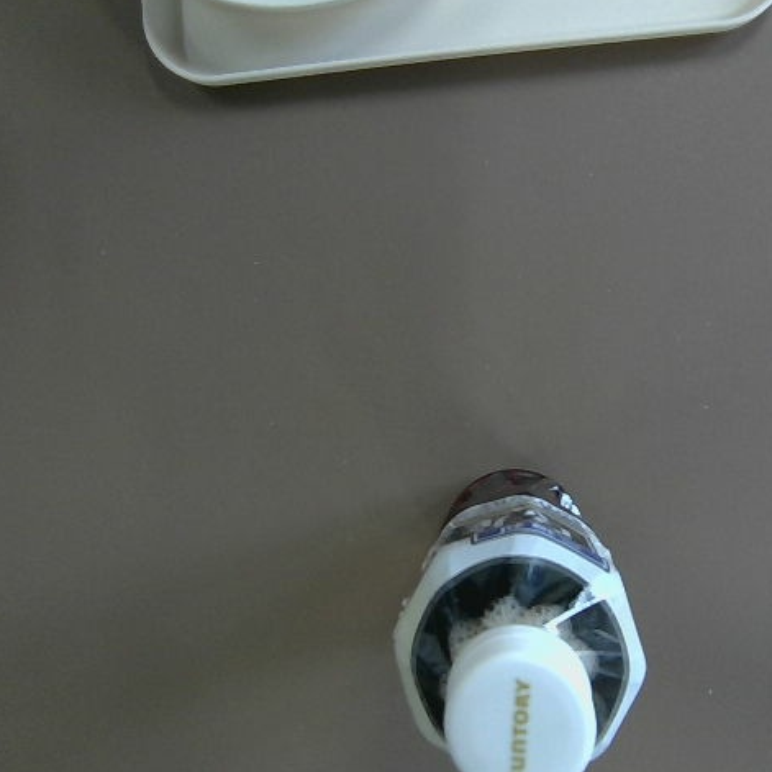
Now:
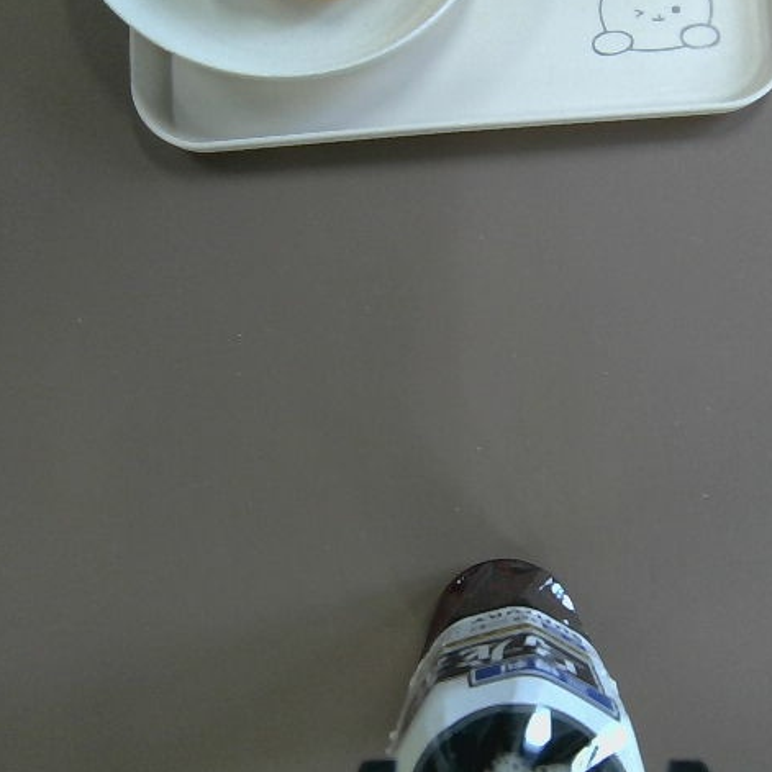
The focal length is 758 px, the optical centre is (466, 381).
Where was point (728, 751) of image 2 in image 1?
[728, 647]
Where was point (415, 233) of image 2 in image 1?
[421, 160]
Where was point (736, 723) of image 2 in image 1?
[736, 621]
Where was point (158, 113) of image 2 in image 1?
[170, 49]
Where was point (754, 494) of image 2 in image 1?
[753, 404]
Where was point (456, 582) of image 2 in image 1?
[467, 491]
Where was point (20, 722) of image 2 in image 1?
[64, 629]
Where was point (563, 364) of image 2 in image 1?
[566, 284]
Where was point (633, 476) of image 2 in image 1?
[635, 389]
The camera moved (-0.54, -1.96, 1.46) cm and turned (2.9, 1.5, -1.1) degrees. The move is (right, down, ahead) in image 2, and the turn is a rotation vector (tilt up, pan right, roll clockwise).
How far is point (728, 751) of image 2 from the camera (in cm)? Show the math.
In image 1: (728, 647)
Lens distortion: small
Without the rotation = (728, 647) rotated by (-2.9, -1.5, 1.1) degrees = (705, 693)
Parallax in y = 693 - 751 = -58 px
Pixels from centre = 693 - 381 = 312 px
Depth = (focal length × move down - pixels from centre × move ahead) / parallax = (758 × (-1.96) - 312 × 1.46) / (-58) = (-1485.68 - 455.52) / (-58) = -1941.2 / (-58) = 33.5 cm
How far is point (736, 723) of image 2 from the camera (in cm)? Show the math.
In image 1: (736, 621)
Lens distortion: small
Without the rotation = (736, 621) rotated by (-2.9, -1.5, 1.1) degrees = (713, 667)
Parallax in y = 667 - 723 = -56 px
Pixels from centre = 667 - 381 = 286 px
Depth = (focal length × move down - pixels from centre × move ahead) / parallax = (758 × (-1.96) - 286 × 1.46) / (-56) = (-1485.68 - 417.56) / (-56) = -1903.24 / (-56) = 34.0 cm
